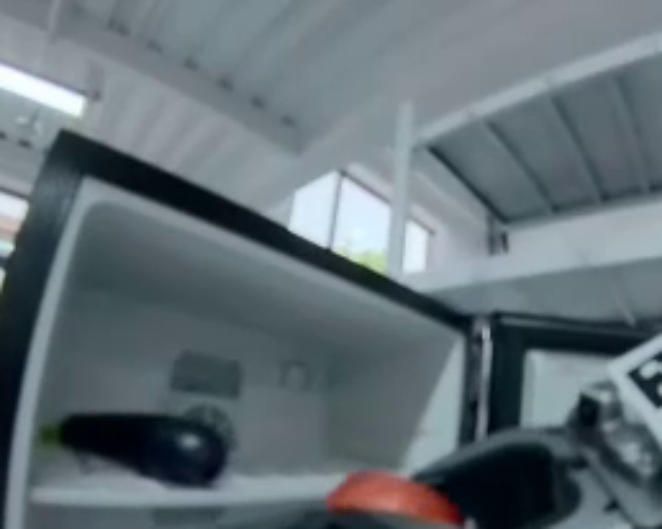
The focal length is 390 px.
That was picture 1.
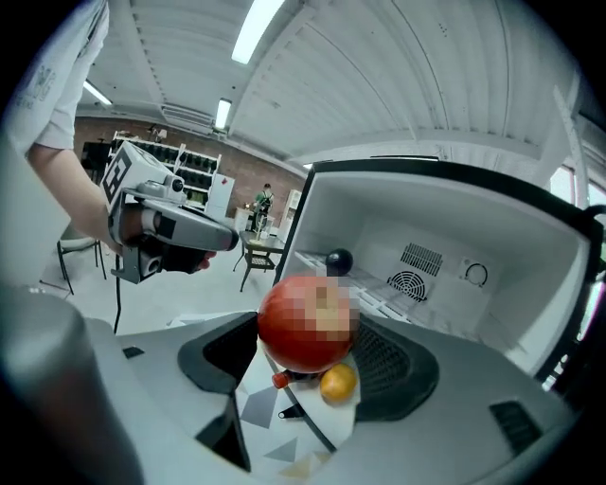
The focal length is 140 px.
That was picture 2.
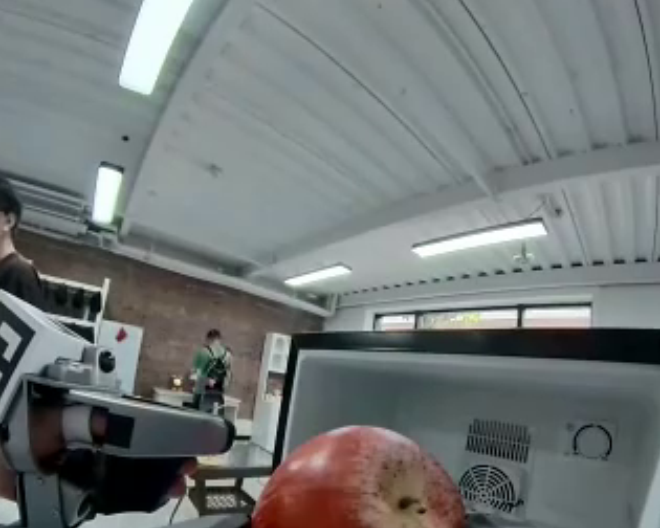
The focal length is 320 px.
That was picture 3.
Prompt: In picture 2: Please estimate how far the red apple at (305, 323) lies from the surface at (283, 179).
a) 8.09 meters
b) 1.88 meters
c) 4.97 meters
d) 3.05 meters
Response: c

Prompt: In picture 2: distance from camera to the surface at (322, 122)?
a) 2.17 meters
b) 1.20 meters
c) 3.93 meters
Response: a

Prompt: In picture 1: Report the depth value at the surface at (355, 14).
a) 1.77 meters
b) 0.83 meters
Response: a

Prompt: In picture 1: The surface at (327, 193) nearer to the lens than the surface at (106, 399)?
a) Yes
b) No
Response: b

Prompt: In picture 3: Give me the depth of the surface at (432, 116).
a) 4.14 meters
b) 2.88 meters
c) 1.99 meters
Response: c

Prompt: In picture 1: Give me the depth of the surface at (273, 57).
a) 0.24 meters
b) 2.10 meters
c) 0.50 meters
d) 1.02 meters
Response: b

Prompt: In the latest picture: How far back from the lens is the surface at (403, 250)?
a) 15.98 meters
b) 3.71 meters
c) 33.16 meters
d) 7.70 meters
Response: b

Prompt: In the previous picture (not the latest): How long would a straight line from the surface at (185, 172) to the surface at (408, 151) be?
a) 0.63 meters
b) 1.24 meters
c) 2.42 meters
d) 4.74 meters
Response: d

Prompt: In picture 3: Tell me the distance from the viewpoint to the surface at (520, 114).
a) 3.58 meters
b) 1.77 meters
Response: b

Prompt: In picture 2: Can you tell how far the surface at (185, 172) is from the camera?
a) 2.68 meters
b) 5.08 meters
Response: a

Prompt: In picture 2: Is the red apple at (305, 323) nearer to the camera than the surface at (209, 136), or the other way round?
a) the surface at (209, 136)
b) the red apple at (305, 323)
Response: b

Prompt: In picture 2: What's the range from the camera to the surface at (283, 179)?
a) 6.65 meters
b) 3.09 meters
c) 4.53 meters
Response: c

